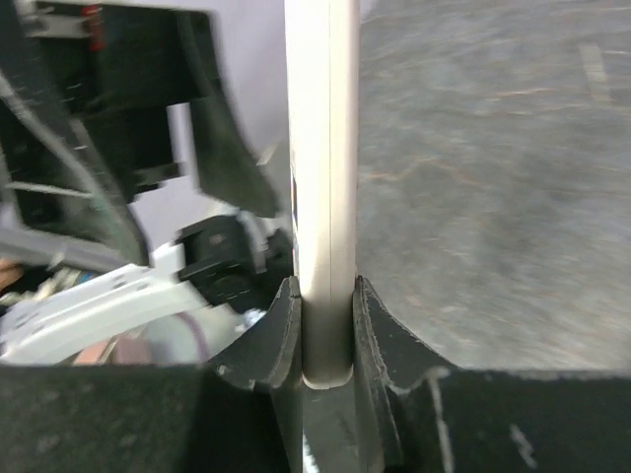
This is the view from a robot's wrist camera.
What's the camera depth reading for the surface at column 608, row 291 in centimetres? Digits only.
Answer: 29
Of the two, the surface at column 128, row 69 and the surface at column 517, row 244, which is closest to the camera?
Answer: surface at column 128, row 69
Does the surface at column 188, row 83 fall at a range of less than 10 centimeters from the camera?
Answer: nope
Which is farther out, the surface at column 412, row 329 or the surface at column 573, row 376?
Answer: surface at column 412, row 329
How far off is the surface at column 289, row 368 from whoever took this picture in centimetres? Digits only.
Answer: 7
